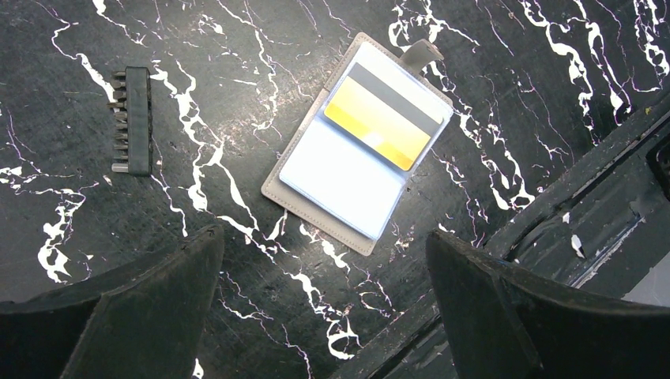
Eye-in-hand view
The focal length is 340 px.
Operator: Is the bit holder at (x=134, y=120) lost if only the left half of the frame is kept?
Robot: No
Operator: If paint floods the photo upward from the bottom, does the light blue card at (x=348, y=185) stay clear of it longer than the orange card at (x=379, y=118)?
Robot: No
